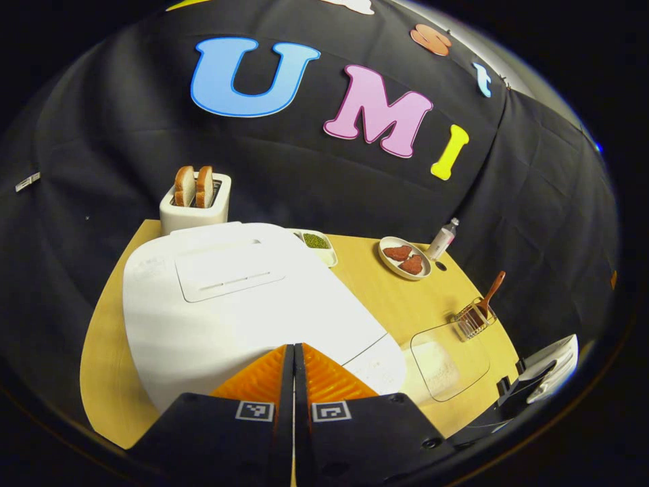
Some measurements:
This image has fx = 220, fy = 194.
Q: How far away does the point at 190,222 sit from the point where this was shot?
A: 0.31 metres.
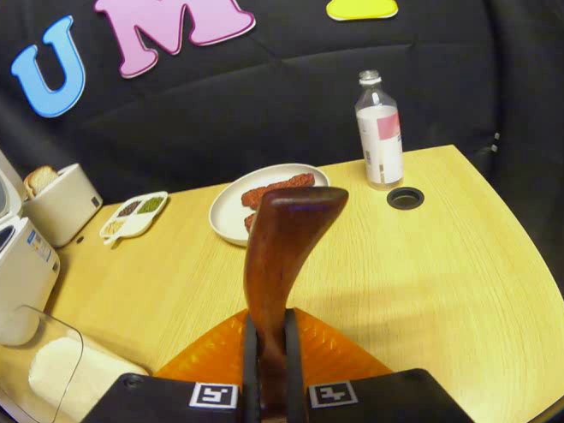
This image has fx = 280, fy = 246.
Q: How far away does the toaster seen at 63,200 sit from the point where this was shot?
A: 0.55 metres.
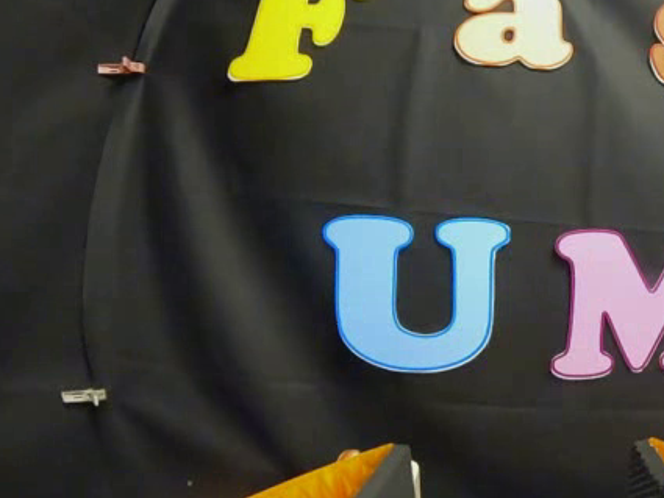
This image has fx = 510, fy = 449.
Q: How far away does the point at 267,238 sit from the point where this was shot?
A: 0.95 metres.
